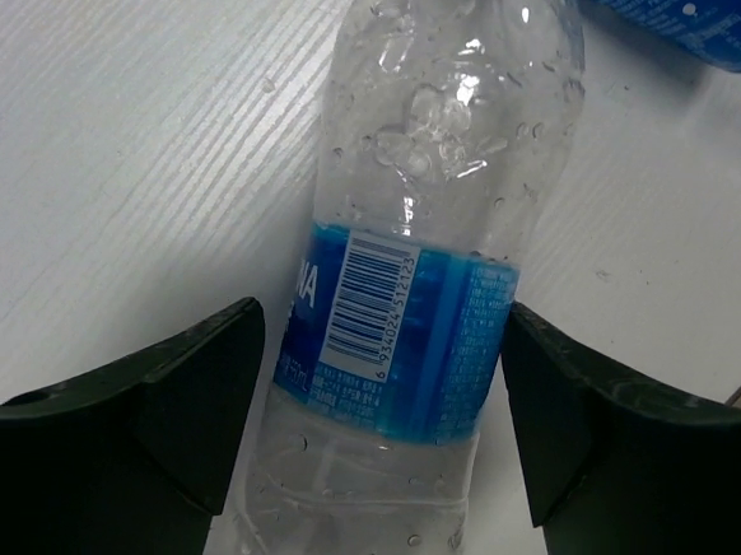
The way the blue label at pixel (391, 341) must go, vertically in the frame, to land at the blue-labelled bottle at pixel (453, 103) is up.
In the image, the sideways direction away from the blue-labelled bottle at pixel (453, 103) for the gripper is left.
